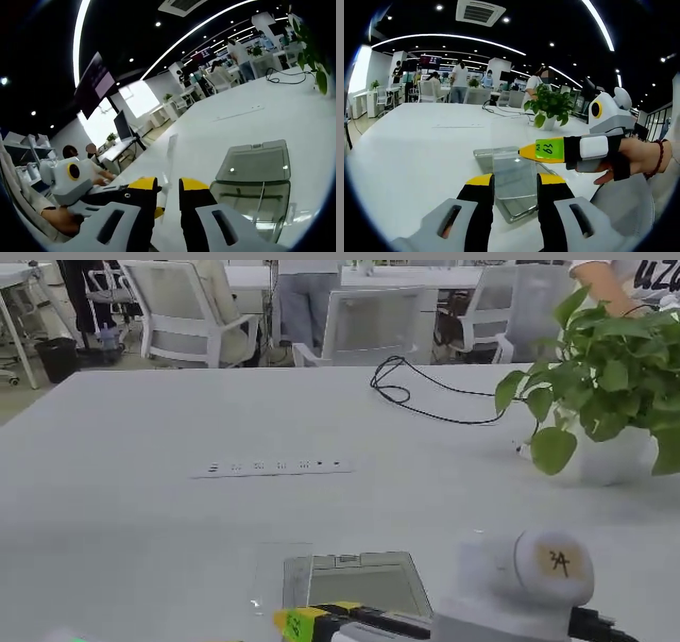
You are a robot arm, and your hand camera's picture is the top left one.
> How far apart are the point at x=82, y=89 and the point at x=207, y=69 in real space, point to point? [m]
2.692 m.
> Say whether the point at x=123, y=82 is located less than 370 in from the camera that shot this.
Yes.
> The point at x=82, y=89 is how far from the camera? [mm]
804 mm.
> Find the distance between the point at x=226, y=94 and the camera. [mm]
823 mm.
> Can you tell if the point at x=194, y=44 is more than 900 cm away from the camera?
No.
